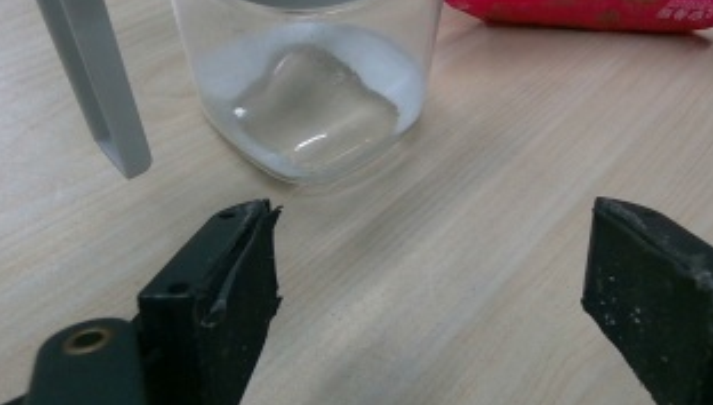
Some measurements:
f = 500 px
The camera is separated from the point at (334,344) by 0.137 meters.
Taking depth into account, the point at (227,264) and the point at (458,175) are 0.115 meters apart.
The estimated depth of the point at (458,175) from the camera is 0.177 meters.
